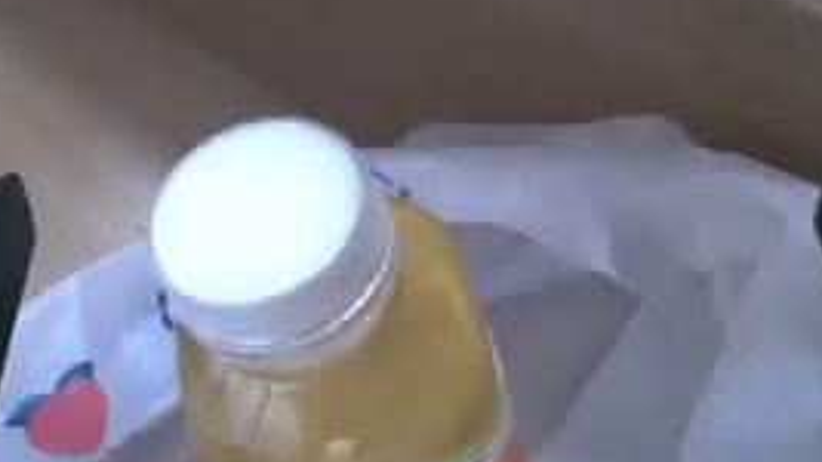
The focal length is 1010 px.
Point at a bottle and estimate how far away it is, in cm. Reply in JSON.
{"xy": [340, 371], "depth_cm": 16.7}
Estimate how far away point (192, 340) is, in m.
0.18
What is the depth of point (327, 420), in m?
0.17
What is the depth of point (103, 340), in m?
0.31
